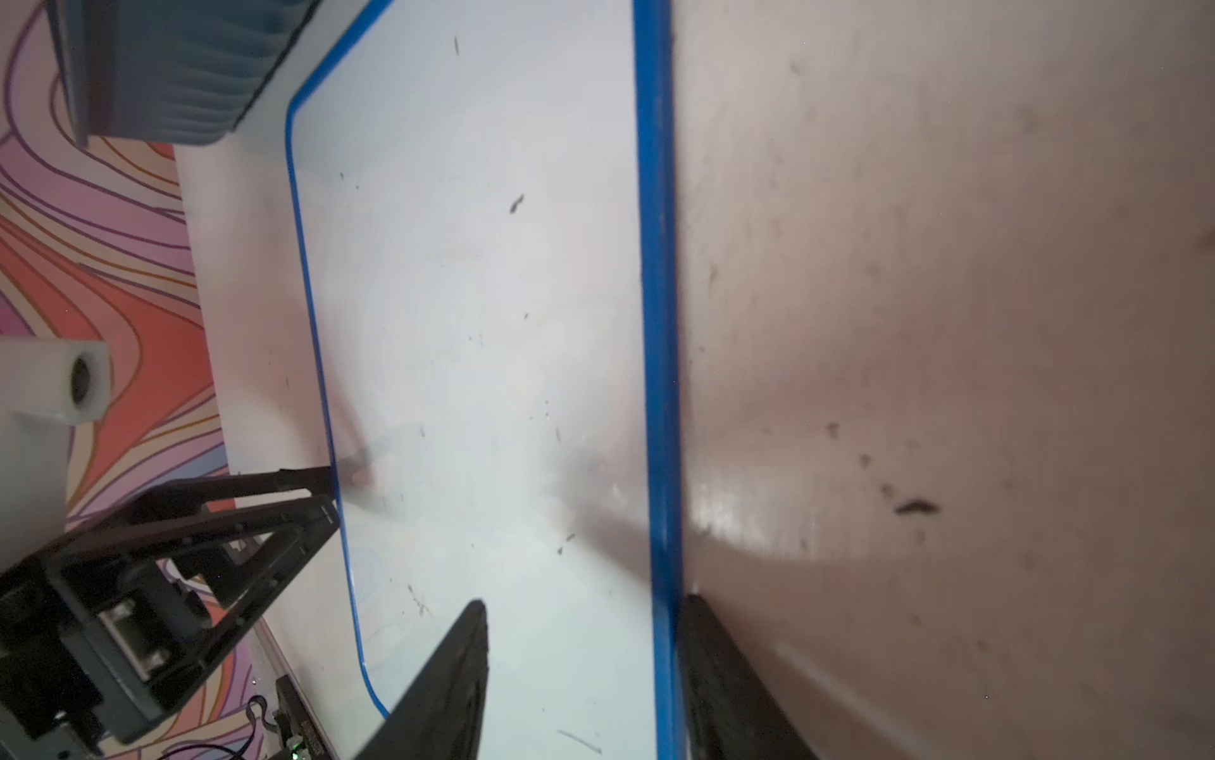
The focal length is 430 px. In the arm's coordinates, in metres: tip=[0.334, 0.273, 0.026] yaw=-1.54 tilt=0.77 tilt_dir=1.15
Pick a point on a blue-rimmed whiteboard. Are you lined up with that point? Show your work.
Blue-rimmed whiteboard: pixel (483, 251)
Where the gripper would land if lowered vertically: (643, 579)
Error right in the image ≈ -0.056 m
Error up in the image ≈ 0.081 m
Image right, in the arm's axes = (cos(yaw), sin(yaw)) = (cos(-1.54), sin(-1.54)) = (0.031, -1.000)
Image up, in the arm's axes = (-sin(yaw), cos(yaw)) = (1.000, 0.031)
Move = error right × image right + error up × image up = -0.056 × (0.031, -1.000) + 0.081 × (1.000, 0.031) = (0.079, 0.059) m
Target = tip + move = (0.334, 0.273) + (0.079, 0.059) = (0.413, 0.332) m
Length of the move = √(0.079² + 0.059²) = 0.099 m
Lined up (within 0.02 m)? 0.099 ≥ 0.02, so no
